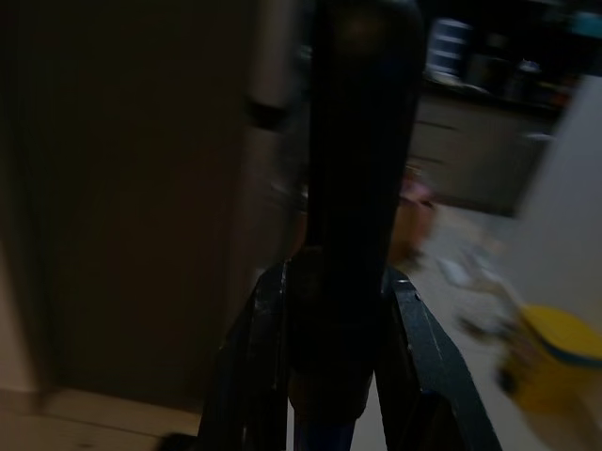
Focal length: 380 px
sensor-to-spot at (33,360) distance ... 79 cm
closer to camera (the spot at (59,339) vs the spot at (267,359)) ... the spot at (267,359)
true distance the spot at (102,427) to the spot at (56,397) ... 14 cm
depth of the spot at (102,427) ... 83 cm
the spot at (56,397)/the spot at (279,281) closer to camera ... the spot at (279,281)
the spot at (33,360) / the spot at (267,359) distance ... 96 cm
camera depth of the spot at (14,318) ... 78 cm
